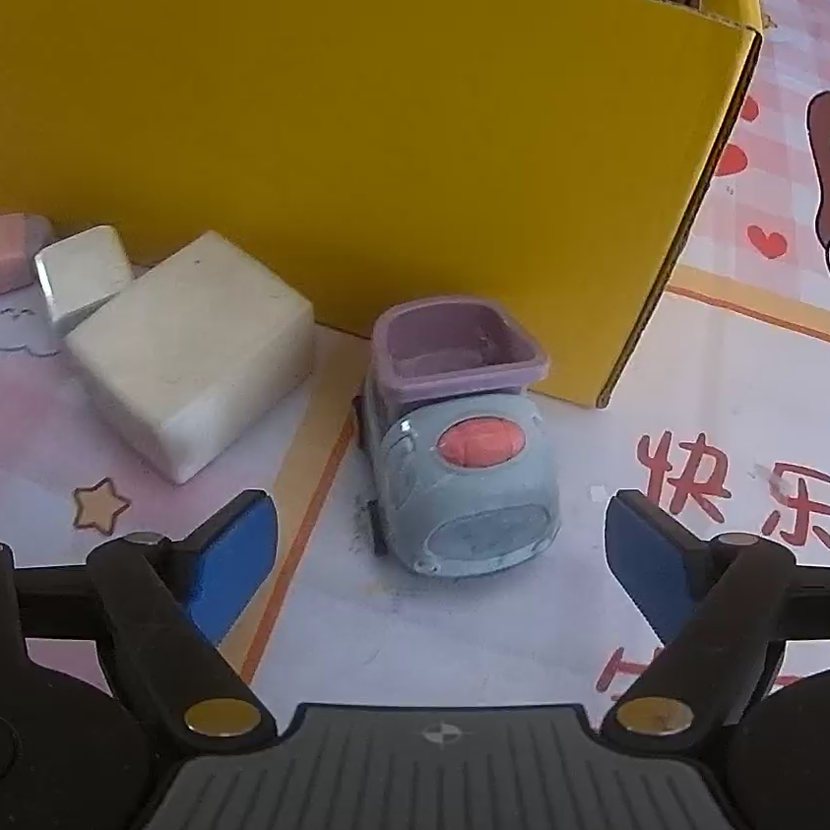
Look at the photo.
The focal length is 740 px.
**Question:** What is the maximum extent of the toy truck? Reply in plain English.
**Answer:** It comes to about 6.4cm.

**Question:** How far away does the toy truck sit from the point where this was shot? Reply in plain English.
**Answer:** 14.5cm, roughly.

